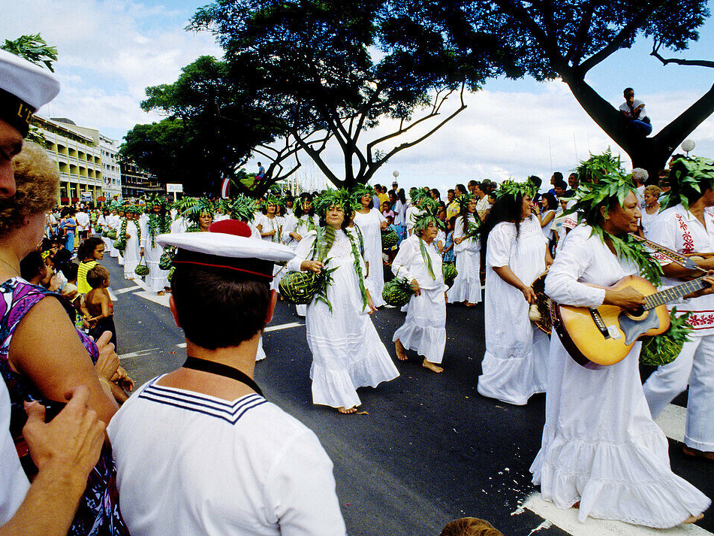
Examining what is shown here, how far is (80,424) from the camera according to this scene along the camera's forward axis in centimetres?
110

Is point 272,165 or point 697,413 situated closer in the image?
point 697,413

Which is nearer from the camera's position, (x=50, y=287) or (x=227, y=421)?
(x=227, y=421)

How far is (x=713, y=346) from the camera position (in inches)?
145

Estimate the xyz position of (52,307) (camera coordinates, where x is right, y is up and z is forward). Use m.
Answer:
(-0.98, -0.13, 1.47)

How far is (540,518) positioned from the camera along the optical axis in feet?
10.1

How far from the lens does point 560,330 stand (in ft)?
10.4

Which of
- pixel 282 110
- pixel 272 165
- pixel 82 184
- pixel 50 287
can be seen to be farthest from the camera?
pixel 82 184

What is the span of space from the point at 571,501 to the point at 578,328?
50.3 inches

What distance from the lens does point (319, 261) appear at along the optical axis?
4.96 meters

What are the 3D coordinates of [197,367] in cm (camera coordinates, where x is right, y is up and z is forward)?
(-45, -28, 128)

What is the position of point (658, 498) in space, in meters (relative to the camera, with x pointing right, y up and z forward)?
(1.99, -1.52, 2.91)

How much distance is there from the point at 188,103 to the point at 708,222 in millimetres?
29175

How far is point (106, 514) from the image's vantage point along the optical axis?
127cm

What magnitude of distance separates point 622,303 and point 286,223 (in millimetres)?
10772

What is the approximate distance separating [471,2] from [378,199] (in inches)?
286

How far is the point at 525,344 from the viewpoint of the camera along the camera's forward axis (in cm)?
506

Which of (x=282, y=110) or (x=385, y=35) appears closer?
(x=385, y=35)

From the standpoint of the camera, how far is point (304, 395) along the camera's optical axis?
5.35 metres

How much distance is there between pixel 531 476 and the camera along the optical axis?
142 inches

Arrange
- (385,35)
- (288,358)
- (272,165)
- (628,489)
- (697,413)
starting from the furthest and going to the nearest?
1. (272,165)
2. (385,35)
3. (288,358)
4. (697,413)
5. (628,489)

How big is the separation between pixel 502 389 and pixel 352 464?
213cm

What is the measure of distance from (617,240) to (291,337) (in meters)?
5.63
